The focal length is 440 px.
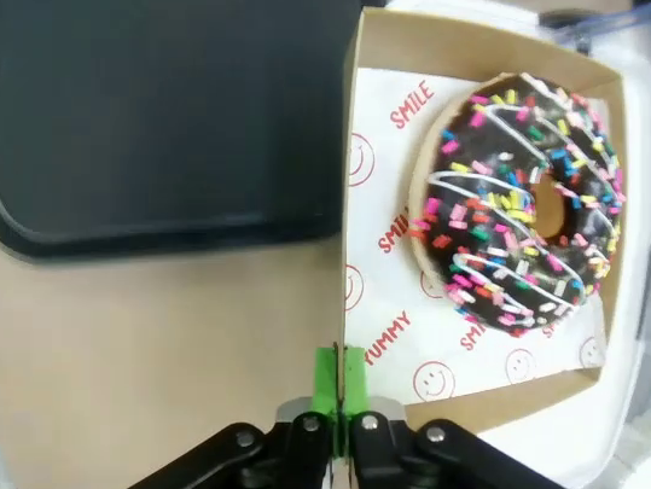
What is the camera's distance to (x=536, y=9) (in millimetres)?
284

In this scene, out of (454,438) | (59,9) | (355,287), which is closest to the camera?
(454,438)

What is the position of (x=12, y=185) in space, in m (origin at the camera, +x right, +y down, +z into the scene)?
(-0.190, -0.036, 0.216)

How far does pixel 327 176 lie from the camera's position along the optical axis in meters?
0.264

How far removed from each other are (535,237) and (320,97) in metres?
0.171

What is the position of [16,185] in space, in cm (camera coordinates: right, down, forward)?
(-18.8, -3.6, 21.7)

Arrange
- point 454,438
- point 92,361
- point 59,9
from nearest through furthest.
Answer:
point 454,438, point 59,9, point 92,361

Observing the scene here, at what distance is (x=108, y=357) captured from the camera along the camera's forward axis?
249 mm

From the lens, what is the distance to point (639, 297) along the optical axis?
0.352 m

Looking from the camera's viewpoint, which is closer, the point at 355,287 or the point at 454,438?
the point at 454,438

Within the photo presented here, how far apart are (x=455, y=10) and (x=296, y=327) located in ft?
0.752

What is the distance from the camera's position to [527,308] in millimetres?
127

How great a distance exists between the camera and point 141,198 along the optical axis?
0.784ft

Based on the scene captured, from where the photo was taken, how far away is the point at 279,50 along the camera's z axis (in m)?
0.242

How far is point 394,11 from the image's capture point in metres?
0.109

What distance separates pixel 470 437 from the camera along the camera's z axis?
0.303 feet

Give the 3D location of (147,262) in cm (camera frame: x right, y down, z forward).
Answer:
(-10.6, 1.1, 24.6)

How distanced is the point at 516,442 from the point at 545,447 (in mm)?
51

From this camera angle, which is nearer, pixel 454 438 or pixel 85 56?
pixel 454 438

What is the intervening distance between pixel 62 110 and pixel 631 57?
0.433 meters

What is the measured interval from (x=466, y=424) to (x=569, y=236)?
0.078m

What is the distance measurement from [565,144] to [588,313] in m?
0.082
